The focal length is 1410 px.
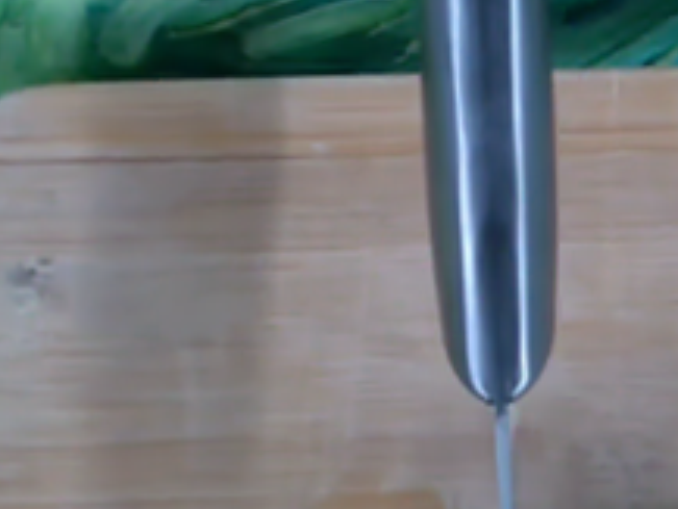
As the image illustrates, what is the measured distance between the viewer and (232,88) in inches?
12.34

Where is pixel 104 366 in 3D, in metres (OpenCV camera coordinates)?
(-0.049, 0.024, 0.310)

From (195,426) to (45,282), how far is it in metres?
0.045

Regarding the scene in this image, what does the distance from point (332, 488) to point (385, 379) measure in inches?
0.99

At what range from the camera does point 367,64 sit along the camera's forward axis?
1.042ft

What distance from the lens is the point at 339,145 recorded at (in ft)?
1.012

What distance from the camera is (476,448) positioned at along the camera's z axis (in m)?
0.298

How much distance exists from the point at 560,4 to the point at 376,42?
42mm

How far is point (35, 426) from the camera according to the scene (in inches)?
12.26

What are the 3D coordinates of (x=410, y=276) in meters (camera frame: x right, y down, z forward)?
(0.015, 0.005, 0.304)

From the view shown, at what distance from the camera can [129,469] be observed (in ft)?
1.010

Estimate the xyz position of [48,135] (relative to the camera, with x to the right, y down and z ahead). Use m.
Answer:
(-0.063, -0.026, 0.318)

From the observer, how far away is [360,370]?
0.994ft

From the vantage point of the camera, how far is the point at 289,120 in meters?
0.311

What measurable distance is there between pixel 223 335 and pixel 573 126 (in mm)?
88

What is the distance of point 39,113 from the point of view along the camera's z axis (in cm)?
31.9

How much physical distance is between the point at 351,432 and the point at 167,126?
7.8 cm
